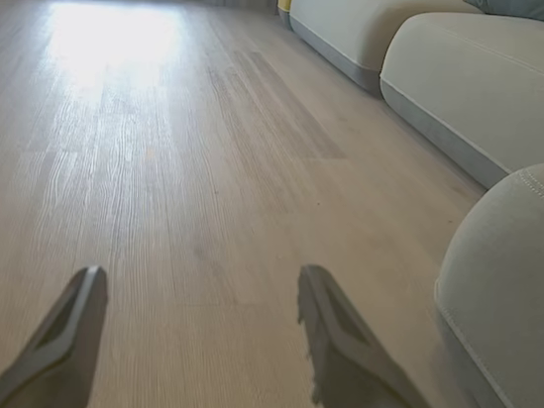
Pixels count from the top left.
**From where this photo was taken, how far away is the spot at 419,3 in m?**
~1.80 m

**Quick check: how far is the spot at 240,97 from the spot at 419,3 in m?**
~0.72 m

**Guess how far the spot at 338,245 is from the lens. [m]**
~1.03 m

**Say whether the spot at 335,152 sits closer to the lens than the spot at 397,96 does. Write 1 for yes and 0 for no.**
1

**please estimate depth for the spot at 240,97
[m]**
~1.75 m

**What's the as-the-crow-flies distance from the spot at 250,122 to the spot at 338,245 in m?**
~0.67 m

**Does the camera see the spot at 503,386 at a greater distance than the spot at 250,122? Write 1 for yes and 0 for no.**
0

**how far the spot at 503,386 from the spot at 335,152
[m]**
~0.92 m

